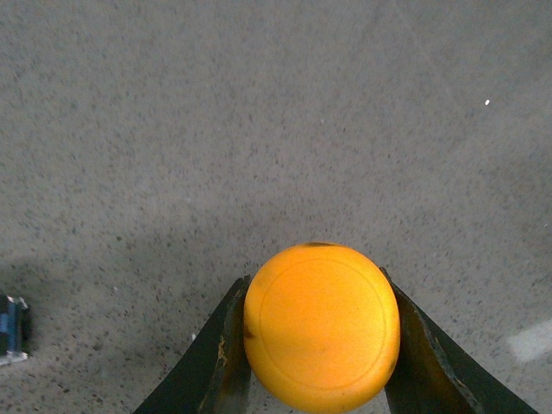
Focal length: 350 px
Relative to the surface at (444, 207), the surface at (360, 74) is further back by 5.4 centimeters.
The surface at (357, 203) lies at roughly 26.8 centimeters from the camera.
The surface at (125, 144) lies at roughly 24.5 centimeters from the camera.
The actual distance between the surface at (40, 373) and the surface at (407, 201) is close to 26.6 centimeters.
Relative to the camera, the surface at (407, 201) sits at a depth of 27.9 centimeters.
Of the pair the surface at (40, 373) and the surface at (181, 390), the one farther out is the surface at (40, 373).
